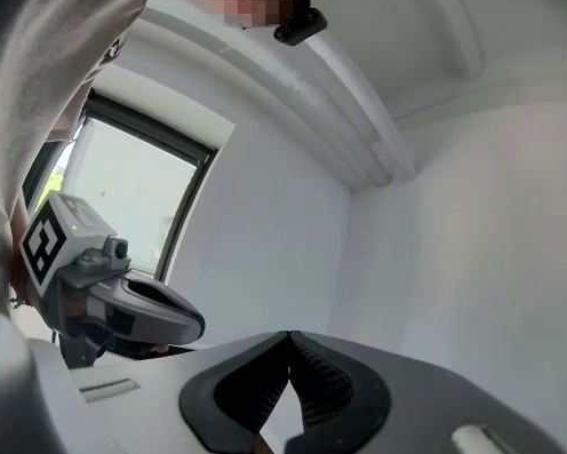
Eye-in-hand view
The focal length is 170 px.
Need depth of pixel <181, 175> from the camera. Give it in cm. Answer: 99.1 centimeters
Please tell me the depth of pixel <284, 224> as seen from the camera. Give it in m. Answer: 0.953 meters
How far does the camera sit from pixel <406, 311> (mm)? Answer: 733 millimeters
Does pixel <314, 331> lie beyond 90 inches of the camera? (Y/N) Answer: N
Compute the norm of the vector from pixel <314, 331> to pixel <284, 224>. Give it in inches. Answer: 28.8 inches
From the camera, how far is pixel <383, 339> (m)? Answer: 0.758 meters
